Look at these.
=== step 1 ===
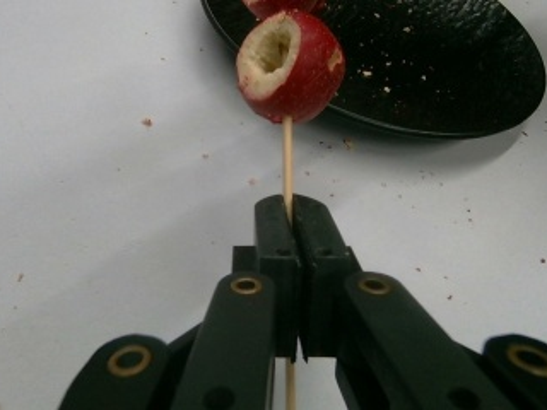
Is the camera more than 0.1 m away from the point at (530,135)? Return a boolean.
True
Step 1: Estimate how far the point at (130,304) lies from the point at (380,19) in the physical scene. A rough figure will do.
Approx. 0.23 m.
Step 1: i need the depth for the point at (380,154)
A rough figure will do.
Approx. 0.19 m.
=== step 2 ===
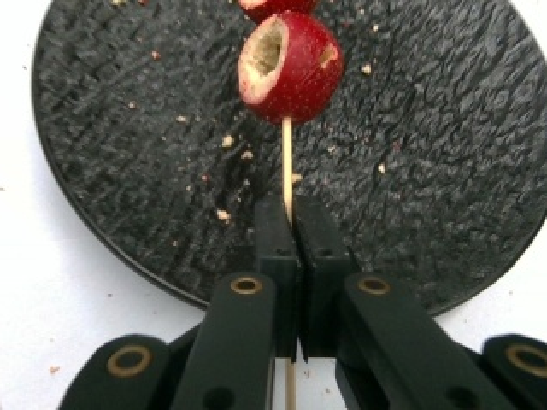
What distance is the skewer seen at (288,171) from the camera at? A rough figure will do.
Approx. 0.11 m.
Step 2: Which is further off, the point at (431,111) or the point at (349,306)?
The point at (431,111).
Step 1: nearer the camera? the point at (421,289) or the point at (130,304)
The point at (130,304).
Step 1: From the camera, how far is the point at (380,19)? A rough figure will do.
Approx. 0.25 m.
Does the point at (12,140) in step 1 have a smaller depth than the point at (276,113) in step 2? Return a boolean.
False
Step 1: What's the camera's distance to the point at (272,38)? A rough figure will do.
Approx. 0.09 m.
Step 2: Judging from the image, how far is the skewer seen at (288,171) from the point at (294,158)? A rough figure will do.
Approx. 0.04 m.
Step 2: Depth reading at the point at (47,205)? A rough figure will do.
Approx. 0.13 m.
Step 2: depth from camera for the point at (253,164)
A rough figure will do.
Approx. 0.14 m.
